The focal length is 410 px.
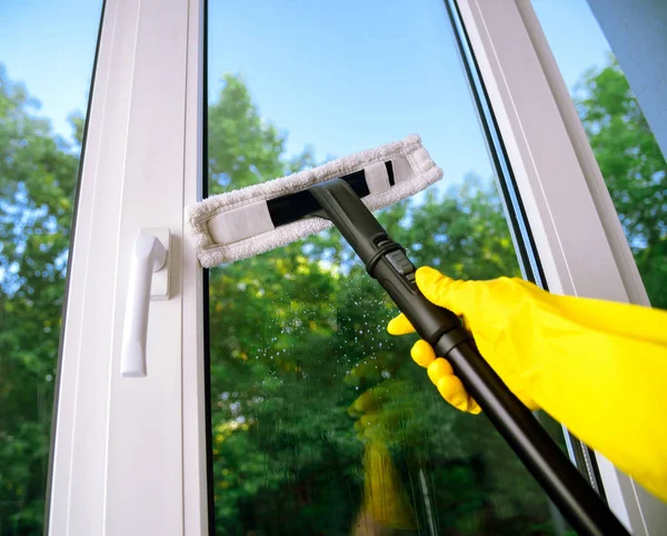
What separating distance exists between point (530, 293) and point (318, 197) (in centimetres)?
30

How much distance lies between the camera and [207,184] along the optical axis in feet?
2.22

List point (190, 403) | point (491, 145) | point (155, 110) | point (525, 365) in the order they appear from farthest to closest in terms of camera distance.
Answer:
point (491, 145)
point (155, 110)
point (190, 403)
point (525, 365)

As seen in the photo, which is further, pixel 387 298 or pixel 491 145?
pixel 491 145

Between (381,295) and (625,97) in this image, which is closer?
(381,295)

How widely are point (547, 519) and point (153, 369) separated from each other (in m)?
0.61

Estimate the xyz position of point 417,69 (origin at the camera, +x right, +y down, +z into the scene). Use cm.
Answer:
(17, -41, 85)

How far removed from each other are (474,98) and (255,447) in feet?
2.54

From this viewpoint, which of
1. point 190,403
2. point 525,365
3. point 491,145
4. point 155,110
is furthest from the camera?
point 491,145

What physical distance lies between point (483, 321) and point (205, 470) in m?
0.40

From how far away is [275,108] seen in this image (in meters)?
0.77

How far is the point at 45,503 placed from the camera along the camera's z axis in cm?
51

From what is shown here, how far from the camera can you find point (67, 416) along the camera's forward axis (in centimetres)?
54

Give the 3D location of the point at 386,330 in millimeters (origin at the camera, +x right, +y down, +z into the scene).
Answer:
(87, 104, 682)

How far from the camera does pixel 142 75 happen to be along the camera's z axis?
2.22ft

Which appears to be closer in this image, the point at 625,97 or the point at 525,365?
the point at 525,365

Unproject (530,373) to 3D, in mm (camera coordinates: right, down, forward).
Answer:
(202, 107, 421)

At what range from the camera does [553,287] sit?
701 millimetres

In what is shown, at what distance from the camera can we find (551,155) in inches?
30.4

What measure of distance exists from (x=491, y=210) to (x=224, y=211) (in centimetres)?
50

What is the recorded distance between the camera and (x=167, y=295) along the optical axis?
1.87 ft

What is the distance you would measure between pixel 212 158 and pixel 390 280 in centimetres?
39

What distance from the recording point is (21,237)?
0.60 meters
